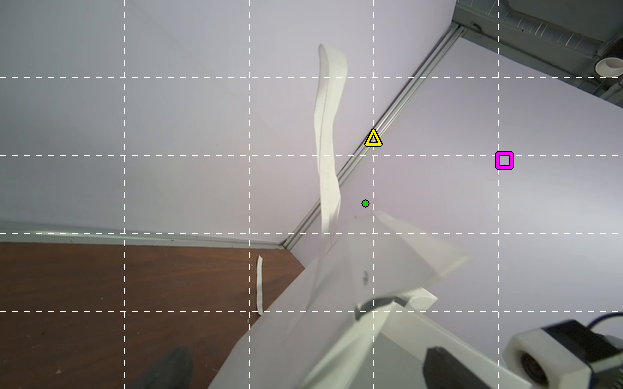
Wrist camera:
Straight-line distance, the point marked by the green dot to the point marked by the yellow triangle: 0.216 m.
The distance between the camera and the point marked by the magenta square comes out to 0.682 m.
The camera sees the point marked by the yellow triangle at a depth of 0.833 m.
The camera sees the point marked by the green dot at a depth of 0.816 m.
